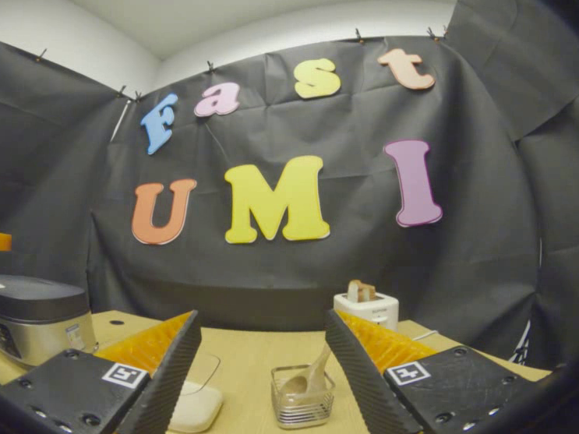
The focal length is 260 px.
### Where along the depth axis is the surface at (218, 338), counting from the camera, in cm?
68.9 cm

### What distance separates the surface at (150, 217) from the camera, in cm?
97.3 cm

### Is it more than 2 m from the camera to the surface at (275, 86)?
No

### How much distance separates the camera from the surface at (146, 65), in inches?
75.6 in

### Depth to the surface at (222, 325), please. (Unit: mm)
785 mm

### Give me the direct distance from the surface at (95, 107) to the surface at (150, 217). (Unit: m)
0.939 m

